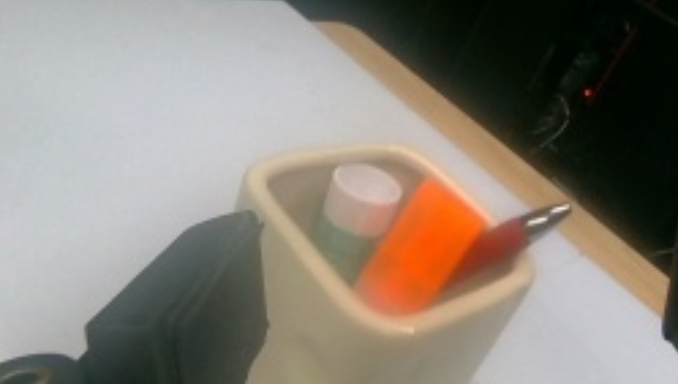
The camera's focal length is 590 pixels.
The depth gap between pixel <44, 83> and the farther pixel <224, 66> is 88 millimeters.
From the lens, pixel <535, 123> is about 1889 millimeters away.
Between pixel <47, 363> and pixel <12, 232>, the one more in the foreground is pixel <47, 363>.
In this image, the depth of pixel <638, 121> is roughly 1688 millimeters.
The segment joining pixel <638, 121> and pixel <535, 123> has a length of 325 millimeters.
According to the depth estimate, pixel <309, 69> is 516 millimeters from the camera.
